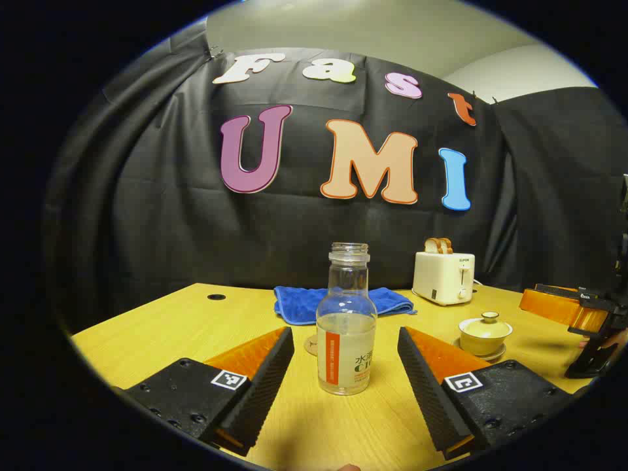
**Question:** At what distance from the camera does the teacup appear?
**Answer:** 6.9 in

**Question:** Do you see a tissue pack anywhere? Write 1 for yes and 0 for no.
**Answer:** 0

